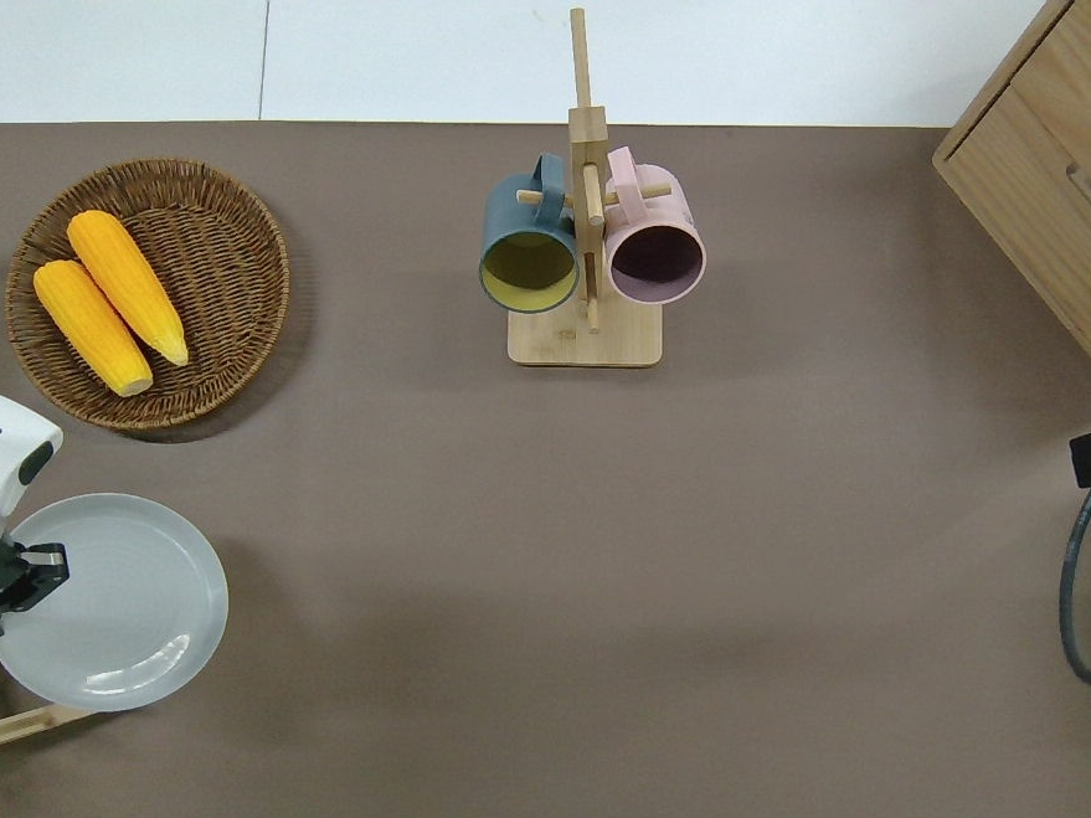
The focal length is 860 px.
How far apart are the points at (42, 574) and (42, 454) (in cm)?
12.1
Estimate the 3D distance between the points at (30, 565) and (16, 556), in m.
0.016
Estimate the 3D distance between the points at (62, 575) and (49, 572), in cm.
0.9
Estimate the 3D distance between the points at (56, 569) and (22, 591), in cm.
4.7
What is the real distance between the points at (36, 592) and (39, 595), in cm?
0.4
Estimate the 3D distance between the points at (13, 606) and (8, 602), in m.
0.005
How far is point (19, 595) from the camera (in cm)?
62.9
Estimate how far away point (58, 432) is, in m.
0.553
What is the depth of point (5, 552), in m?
0.556
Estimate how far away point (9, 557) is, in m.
0.564
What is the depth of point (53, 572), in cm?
61.0
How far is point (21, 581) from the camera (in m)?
0.636
